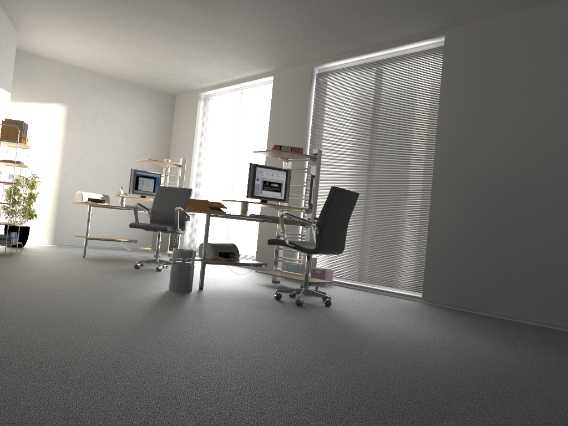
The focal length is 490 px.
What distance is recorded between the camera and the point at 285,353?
2574mm

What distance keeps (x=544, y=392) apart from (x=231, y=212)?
609 cm

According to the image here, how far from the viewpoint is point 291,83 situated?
23.4ft

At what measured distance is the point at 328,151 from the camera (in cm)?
657

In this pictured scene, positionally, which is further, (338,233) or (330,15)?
(330,15)

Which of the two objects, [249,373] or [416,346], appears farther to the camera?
[416,346]

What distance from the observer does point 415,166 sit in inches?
220

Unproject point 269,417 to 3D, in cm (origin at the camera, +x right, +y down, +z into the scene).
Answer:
(-5, 70, 168)

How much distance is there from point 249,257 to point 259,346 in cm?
489

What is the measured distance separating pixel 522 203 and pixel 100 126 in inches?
267

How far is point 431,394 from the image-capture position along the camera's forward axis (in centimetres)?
211

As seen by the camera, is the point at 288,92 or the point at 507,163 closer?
the point at 507,163

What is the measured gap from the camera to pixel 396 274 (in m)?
5.64

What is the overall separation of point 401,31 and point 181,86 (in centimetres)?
449

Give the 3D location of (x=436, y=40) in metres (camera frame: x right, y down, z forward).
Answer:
(1.72, -1.95, 5.57)

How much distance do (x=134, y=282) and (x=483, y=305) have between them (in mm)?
3395

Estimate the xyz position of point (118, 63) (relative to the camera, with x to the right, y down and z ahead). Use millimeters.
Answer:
(-2615, -2361, 7769)

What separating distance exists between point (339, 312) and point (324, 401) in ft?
7.22

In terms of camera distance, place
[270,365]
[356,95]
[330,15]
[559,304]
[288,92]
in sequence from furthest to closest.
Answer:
1. [288,92]
2. [356,95]
3. [330,15]
4. [559,304]
5. [270,365]

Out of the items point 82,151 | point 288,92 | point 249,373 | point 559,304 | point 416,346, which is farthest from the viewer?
point 82,151

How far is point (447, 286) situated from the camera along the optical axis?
16.7 feet

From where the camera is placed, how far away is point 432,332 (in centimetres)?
357

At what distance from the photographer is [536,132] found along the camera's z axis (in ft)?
15.1
